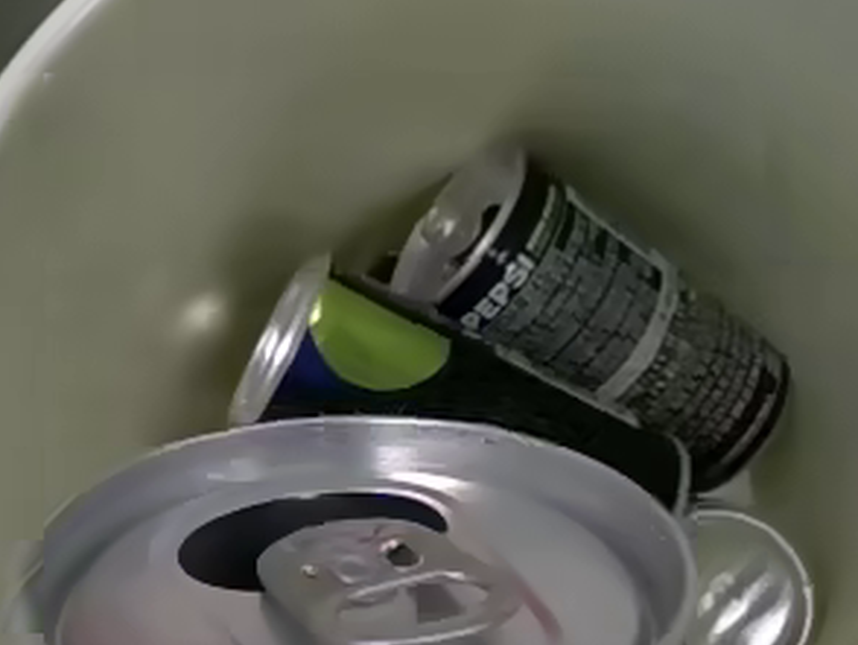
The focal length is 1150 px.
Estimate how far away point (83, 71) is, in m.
0.213
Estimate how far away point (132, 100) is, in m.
0.229
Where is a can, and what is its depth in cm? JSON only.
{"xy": [503, 249], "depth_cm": 28.7}
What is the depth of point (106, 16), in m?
0.206
